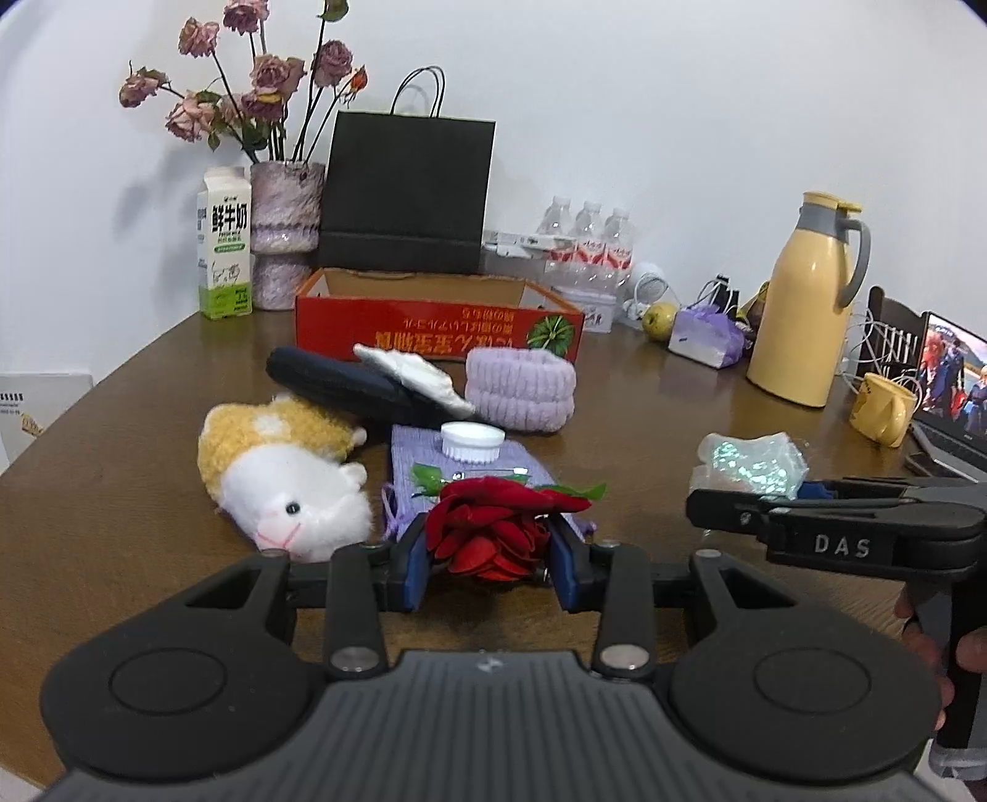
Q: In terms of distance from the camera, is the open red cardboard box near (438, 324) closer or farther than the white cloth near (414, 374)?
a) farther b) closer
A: a)
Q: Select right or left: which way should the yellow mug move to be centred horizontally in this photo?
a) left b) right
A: a)
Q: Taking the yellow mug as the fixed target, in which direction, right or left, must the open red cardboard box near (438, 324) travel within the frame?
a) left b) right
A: b)
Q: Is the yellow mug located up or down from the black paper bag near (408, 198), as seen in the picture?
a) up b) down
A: b)
